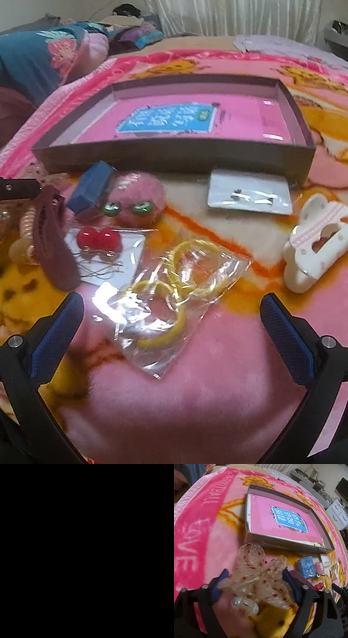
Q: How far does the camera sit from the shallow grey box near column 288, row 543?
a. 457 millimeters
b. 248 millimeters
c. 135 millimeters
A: c.
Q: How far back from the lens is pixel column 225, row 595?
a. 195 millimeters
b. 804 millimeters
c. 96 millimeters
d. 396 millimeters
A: c.
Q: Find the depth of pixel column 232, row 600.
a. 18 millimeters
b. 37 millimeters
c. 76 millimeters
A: c.
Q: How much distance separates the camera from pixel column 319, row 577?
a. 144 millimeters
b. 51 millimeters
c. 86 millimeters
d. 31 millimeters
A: a.
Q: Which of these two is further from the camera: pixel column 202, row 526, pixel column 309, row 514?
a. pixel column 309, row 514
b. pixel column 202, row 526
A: a.
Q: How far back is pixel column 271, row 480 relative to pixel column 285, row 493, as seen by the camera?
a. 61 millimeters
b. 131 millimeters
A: a.
